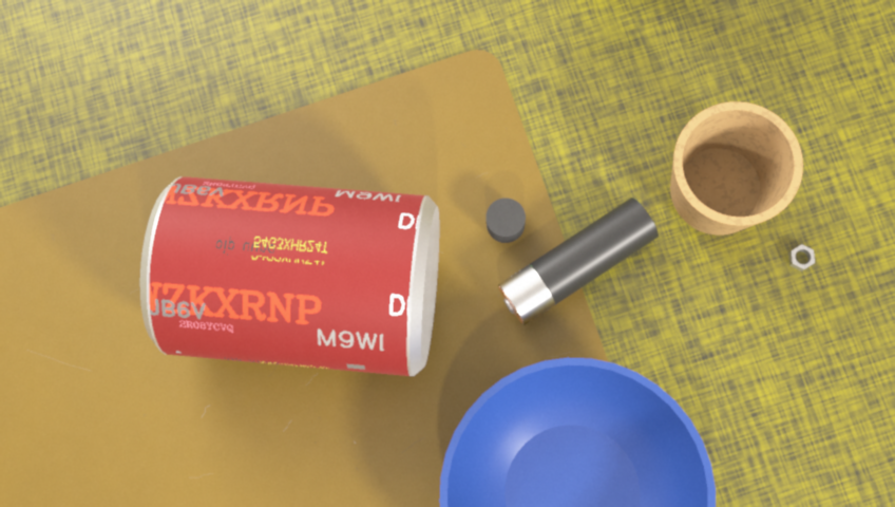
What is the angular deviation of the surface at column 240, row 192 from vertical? 41°
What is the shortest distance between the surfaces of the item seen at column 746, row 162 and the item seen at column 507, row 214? 6 centimeters
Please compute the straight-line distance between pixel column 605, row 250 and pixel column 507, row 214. 5 centimeters
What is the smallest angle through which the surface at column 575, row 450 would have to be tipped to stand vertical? 90°
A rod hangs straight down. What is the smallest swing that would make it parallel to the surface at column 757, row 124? 7°
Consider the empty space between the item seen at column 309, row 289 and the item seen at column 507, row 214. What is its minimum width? 2 centimeters
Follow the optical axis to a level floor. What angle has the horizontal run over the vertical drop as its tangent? 11°
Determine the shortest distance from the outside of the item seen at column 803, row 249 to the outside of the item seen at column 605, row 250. 6 centimeters
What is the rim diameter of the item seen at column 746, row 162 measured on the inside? 5 centimeters
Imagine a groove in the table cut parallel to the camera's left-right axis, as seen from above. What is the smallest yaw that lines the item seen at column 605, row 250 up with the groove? 33°
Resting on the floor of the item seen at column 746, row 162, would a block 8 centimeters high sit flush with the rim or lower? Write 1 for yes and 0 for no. 0
